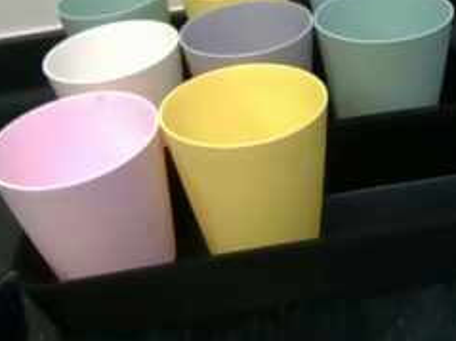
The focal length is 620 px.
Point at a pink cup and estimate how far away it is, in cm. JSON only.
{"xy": [73, 162], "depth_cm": 30.9}
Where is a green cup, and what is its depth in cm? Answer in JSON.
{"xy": [382, 25], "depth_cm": 40.6}
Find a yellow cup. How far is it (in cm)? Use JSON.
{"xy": [243, 115], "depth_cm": 31.4}
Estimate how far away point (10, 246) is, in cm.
36.1
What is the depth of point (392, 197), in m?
0.355
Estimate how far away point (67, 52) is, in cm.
37.7
